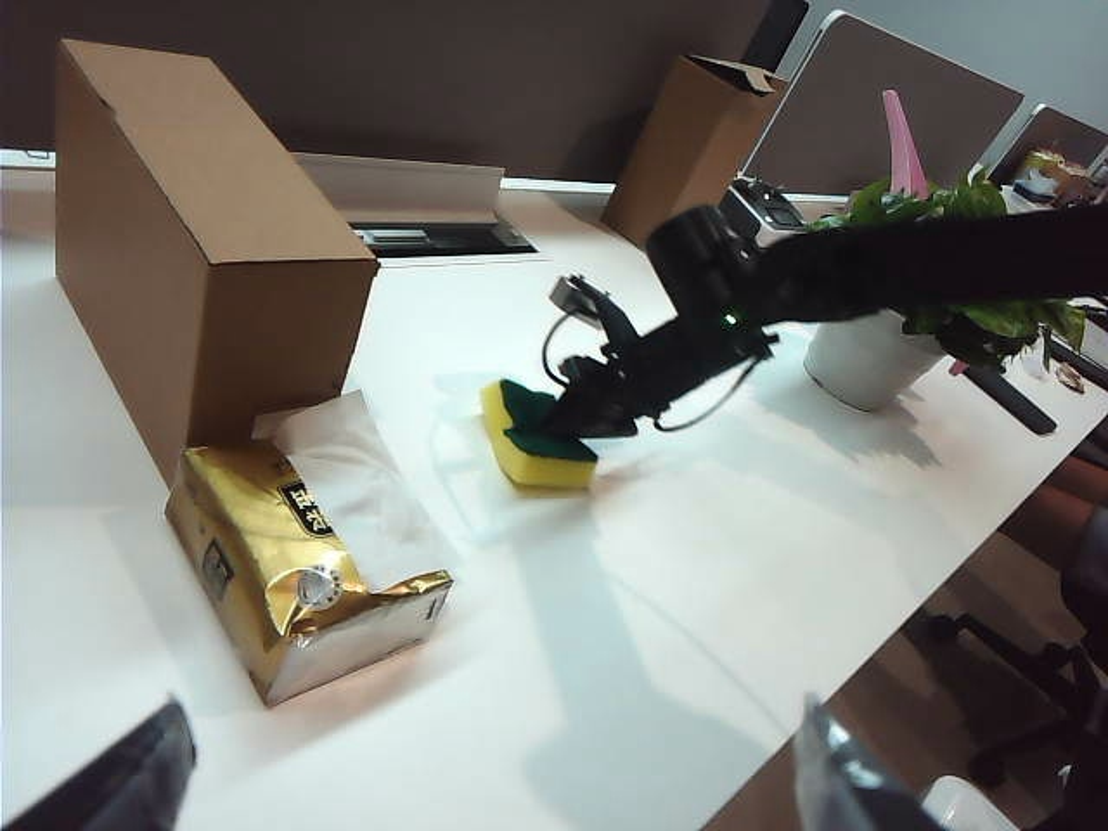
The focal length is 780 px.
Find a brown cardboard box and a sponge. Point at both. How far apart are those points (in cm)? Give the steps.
Brown cardboard box: pixel (213, 276), depth ≈ 37.5 cm
Sponge: pixel (537, 459), depth ≈ 59.0 cm
Offset in the image plane ≈ 17.6 cm
Depth offset = 59.0 − 37.5 = 21.5 cm
Total distance = √(offset in the image plane² + depth offset²) = √(17.6² + 21.5²) = 27.8 cm
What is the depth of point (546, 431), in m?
0.62
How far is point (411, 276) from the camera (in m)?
0.79
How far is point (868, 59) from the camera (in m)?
1.45
